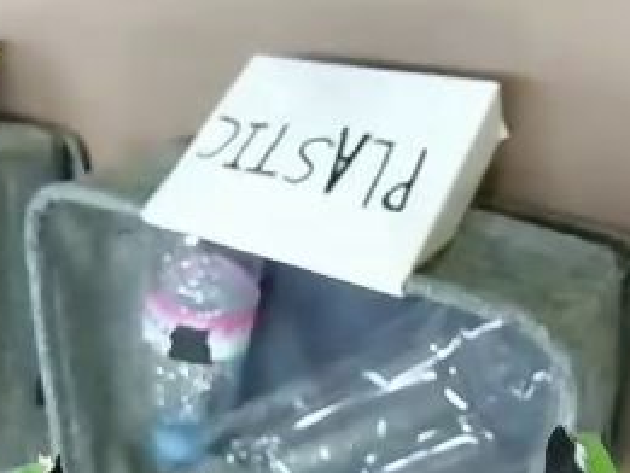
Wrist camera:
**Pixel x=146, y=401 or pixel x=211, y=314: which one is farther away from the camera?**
Pixel x=146, y=401

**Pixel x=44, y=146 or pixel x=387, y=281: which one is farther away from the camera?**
Pixel x=44, y=146

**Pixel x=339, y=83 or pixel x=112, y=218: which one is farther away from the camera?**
Pixel x=112, y=218

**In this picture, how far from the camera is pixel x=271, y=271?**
About 455mm

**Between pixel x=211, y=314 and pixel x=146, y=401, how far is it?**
About 110mm

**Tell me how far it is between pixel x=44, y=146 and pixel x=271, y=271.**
About 156mm

